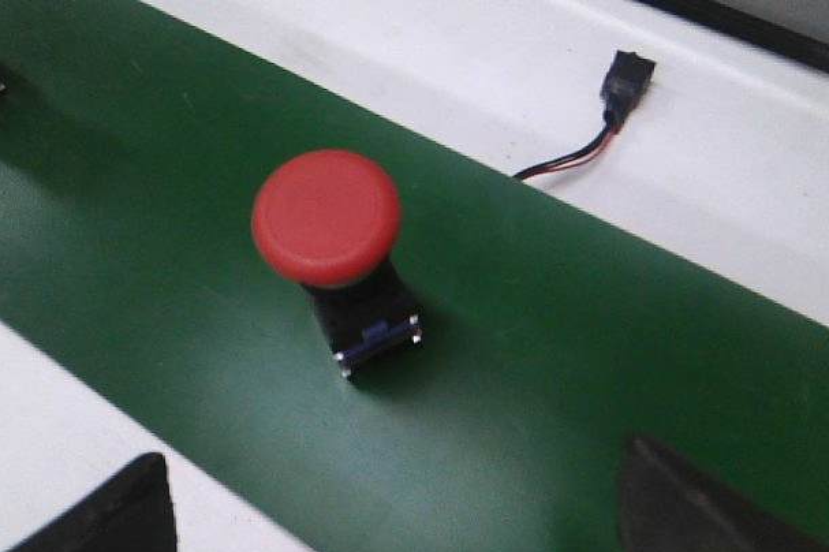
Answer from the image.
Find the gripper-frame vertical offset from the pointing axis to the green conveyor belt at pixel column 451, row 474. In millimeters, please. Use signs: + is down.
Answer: 50
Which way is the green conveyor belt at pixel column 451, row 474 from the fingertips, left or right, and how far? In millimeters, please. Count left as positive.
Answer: -16
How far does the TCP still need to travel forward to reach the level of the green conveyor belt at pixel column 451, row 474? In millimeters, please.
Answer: 81
